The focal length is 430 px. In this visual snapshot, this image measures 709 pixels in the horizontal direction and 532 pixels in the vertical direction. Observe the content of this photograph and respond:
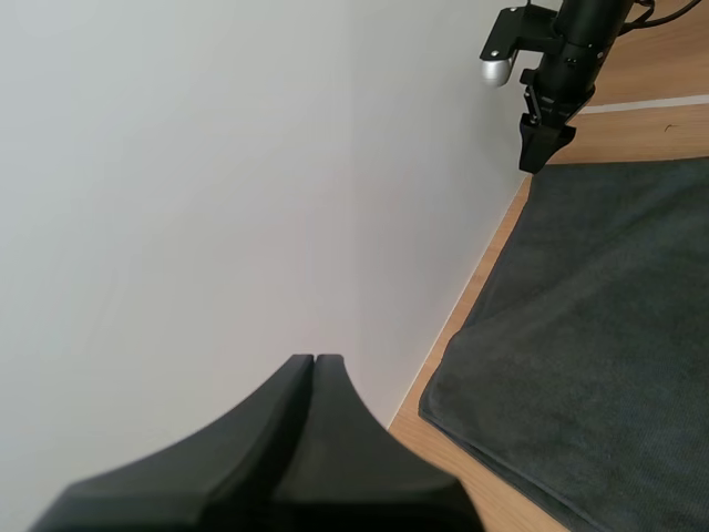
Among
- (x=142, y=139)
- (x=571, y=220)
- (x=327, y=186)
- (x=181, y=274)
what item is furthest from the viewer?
(x=571, y=220)

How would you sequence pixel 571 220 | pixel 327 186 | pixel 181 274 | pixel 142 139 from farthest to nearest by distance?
pixel 571 220, pixel 327 186, pixel 181 274, pixel 142 139

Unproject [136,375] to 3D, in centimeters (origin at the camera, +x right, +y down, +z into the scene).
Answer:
(-19.3, 9.6, 36.6)

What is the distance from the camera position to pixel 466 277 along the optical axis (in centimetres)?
58.7

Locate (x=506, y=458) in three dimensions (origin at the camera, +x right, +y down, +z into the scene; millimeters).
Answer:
(147, 198, 435)

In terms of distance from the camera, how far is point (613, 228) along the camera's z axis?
0.48m

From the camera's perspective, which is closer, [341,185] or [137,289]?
[137,289]

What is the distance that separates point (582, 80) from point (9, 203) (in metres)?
0.48

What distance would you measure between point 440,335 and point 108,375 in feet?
1.27

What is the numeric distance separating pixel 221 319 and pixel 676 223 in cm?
45.9

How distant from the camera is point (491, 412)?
0.47 meters

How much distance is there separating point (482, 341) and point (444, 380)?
68mm

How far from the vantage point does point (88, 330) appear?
0.34 metres

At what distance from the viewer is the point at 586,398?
411 millimetres

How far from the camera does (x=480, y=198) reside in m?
0.57

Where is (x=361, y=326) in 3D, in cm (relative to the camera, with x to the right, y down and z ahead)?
(-0.1, 7.3, 50.1)

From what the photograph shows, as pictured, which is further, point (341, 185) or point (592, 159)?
point (592, 159)

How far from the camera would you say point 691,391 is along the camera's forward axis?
14.11 inches

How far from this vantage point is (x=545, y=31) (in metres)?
0.40

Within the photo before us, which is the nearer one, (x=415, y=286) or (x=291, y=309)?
(x=291, y=309)

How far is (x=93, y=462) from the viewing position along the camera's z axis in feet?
1.19

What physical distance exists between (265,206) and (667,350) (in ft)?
1.27

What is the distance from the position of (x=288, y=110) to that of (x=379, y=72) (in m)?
0.11
